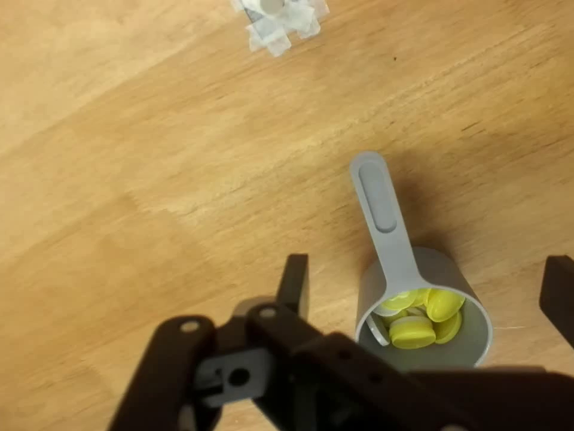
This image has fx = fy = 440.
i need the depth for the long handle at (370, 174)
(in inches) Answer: approximately 8.8 inches
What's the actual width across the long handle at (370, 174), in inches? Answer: approximately 0.7 inches
